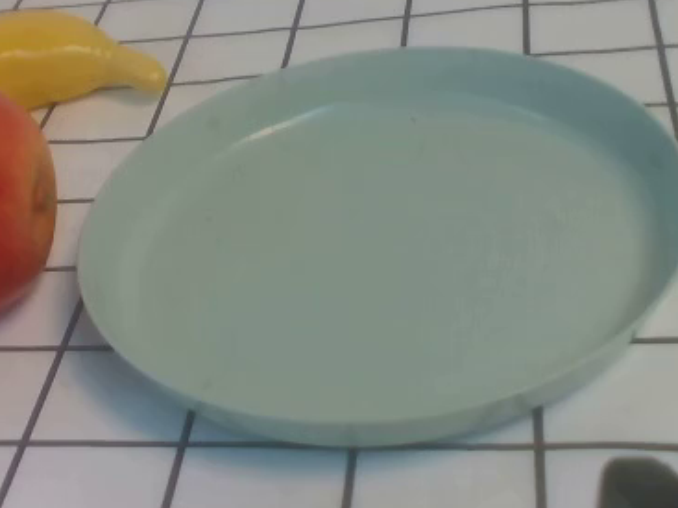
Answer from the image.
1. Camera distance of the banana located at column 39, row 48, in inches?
I'd say 17.7in.
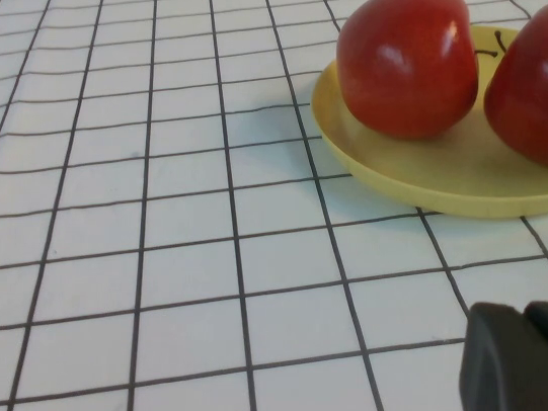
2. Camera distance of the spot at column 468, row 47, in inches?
I'd say 12.5in.
